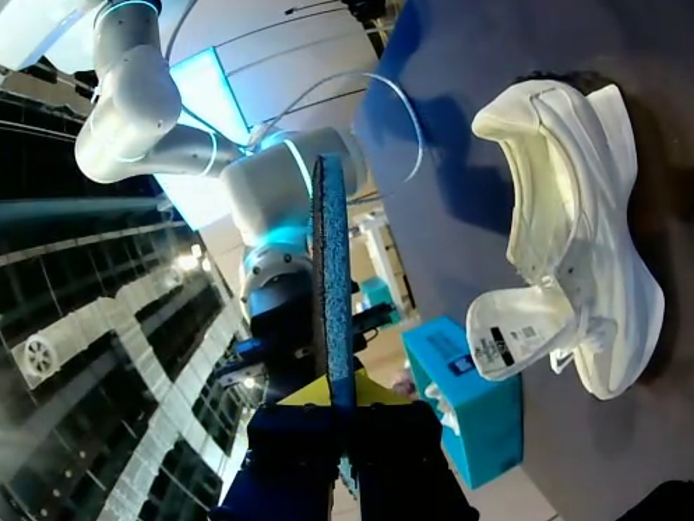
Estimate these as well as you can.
Looking through the camera, the spot at (373, 254) is about 2.13 meters away.
The spot at (569, 104) lies at roughly 0.13 meters from the camera.
The distance separating the spot at (305, 42) and the thin blue strip near (331, 270) is roughly 2.45 meters.
